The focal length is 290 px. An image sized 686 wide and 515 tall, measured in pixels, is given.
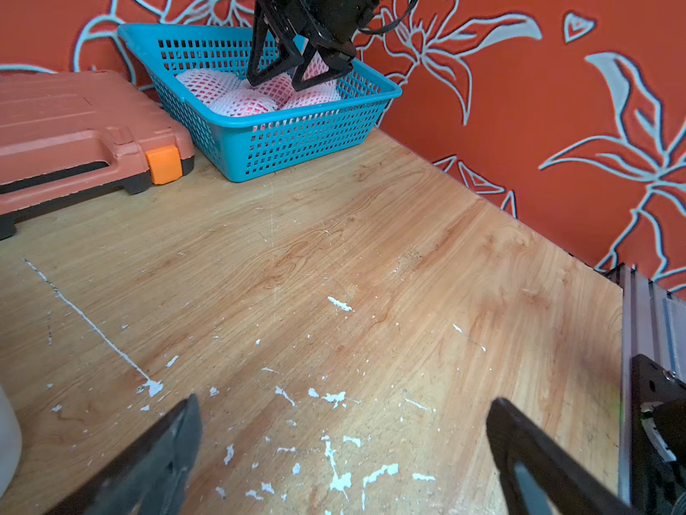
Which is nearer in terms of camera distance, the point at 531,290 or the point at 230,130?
the point at 230,130

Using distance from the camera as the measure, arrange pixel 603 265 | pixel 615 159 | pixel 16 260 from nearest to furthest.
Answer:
pixel 16 260 → pixel 615 159 → pixel 603 265

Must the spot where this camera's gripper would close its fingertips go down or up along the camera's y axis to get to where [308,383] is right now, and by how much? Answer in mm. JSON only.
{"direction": "down", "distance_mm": 55}

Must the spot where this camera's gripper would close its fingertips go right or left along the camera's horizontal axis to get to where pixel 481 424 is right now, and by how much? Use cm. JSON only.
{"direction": "right", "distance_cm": 12.7}

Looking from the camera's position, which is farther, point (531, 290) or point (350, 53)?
point (531, 290)

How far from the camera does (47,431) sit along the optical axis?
7.72 inches

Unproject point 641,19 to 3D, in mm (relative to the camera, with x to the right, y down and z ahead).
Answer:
(409, -306, 380)

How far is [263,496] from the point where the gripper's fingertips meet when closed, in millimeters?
159

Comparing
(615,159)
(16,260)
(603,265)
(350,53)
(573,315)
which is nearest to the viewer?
(16,260)

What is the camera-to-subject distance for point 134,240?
0.990ft

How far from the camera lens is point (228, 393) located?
236 millimetres

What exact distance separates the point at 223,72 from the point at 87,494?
1.704 ft

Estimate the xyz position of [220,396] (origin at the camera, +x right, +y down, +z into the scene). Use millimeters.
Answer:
(-97, 103, 233)

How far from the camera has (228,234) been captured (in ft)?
1.105

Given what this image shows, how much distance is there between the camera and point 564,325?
1.231 feet

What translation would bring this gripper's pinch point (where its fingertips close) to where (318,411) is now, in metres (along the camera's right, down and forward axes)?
(-0.021, 0.072, 0.146)

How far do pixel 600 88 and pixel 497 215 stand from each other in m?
0.226

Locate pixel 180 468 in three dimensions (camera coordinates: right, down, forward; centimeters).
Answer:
(-4.8, 5.8, 8.7)

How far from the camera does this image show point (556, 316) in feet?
1.254

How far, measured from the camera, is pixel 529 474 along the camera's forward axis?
0.250 feet

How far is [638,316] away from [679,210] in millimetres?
175

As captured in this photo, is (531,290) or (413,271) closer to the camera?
(413,271)

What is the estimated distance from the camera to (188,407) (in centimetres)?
9.0

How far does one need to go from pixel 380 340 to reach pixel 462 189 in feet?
1.190

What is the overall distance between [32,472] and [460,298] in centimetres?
38.8

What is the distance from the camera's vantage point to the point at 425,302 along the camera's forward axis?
13.56 inches

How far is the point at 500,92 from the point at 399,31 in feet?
0.774
